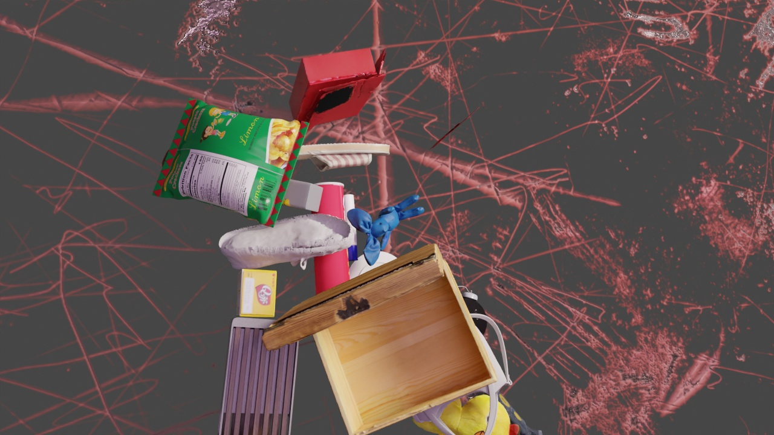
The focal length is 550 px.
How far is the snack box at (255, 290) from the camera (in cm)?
100.6
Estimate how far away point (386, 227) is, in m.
1.079
